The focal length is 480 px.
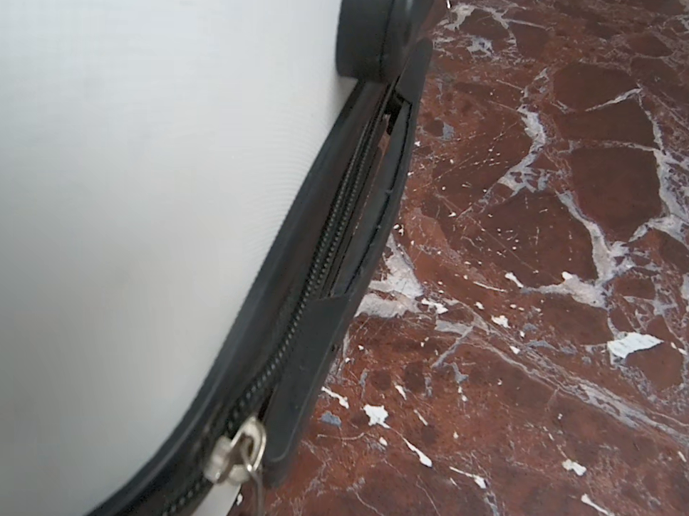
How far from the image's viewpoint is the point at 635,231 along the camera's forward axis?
1.018 feet

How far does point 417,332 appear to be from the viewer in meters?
0.24

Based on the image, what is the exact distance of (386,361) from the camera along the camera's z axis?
23.3cm

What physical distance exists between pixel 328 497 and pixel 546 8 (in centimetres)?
45.1

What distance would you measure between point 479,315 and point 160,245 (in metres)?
0.22

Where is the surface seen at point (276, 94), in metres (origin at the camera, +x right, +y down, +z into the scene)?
(-0.012, -0.026, 0.082)

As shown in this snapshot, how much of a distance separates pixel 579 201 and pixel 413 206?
10.2 cm

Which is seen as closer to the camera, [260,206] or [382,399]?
[260,206]

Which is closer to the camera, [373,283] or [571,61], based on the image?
[373,283]

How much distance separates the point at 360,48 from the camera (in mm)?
101

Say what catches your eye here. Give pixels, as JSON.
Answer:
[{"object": "silver slider", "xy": [237, 446]}]

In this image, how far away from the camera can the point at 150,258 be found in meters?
0.06

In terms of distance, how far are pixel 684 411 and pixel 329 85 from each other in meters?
0.23

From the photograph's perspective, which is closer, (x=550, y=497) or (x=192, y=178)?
(x=192, y=178)

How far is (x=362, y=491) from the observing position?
195 millimetres

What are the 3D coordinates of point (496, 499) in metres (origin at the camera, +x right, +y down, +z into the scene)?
(0.059, 0.091, 0.203)

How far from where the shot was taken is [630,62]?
0.43 m

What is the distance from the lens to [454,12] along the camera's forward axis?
1.505 ft
